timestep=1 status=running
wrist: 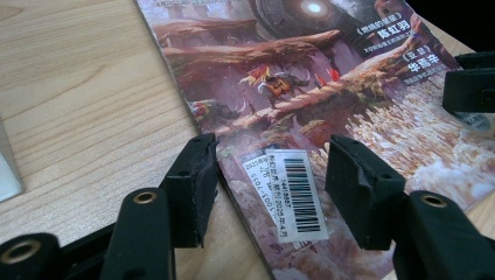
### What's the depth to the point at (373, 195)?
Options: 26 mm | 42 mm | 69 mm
69 mm

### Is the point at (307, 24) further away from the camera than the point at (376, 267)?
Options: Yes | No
Yes

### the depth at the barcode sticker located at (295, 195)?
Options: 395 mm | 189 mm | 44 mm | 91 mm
91 mm

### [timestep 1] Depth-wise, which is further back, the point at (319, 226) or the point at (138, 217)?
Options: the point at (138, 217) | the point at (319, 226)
the point at (319, 226)

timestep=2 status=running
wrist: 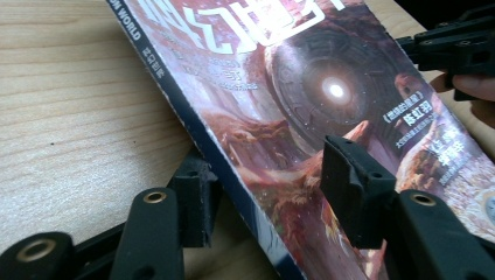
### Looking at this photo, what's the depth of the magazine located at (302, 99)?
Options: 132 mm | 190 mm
132 mm

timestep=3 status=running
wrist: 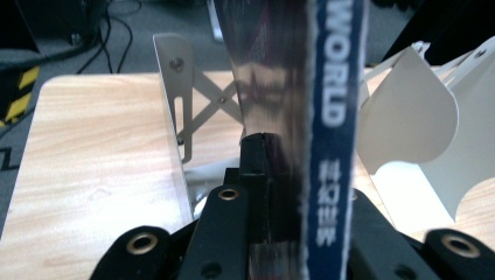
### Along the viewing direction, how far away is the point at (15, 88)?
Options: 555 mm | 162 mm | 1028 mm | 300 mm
1028 mm

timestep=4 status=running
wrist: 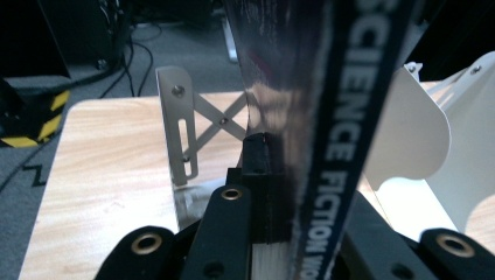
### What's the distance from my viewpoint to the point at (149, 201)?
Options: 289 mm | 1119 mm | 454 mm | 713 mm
289 mm

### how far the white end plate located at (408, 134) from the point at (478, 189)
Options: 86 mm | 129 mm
129 mm

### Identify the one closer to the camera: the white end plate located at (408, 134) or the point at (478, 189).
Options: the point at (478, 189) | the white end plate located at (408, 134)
the white end plate located at (408, 134)

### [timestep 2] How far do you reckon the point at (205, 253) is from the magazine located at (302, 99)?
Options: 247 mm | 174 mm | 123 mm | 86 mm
86 mm

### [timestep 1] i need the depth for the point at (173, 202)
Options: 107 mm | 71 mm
71 mm

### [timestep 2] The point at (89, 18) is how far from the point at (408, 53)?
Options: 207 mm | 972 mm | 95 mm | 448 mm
207 mm

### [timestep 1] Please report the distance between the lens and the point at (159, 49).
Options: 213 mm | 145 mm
145 mm

